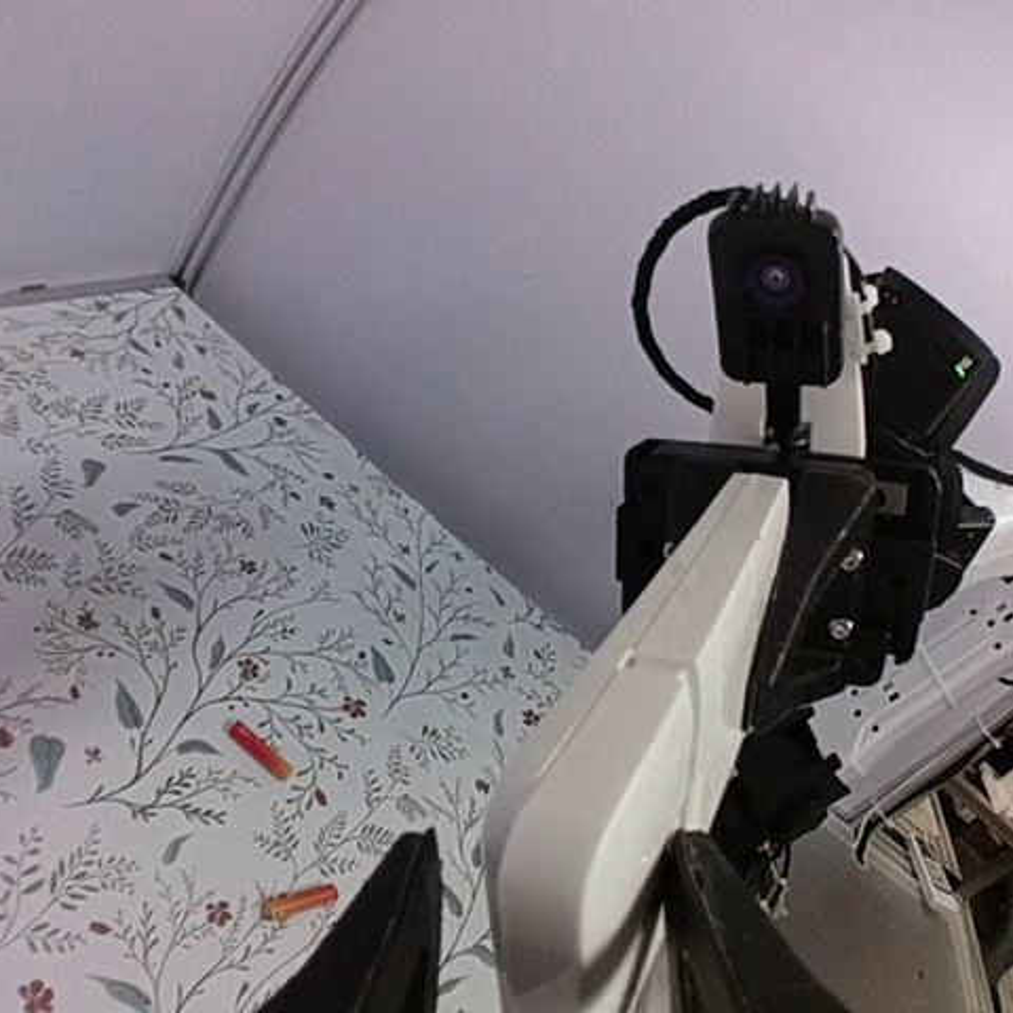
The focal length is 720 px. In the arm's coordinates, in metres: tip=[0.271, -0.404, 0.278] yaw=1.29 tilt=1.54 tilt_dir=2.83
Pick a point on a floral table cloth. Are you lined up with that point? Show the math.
Floral table cloth: pixel (142, 558)
Where the gripper would land if lowered straight down: (553, 868)
Gap right in the picture ≈ -0.128 m
Gap up in the picture ≈ 0.294 m
Picture right, in the arm's axes = (cos(yaw), sin(yaw)) = (cos(1.29), sin(1.29)) = (0.277, 0.961)
Picture up, in the arm's axes = (-sin(yaw), cos(yaw)) = (-0.961, 0.277)
Move = gap right × picture right + gap up × picture up = -0.128 × (0.277, 0.961) + 0.294 × (-0.961, 0.277) = (-0.318, -0.042) m
New position = tip + move = (0.271, -0.404) + (-0.318, -0.042) = (-0.047, -0.446) m
Length of the move = √((-0.318)² + (-0.042)²) = 0.321 m
Lined up (within 0.02 m)? 0.321 ≥ 0.02, so no
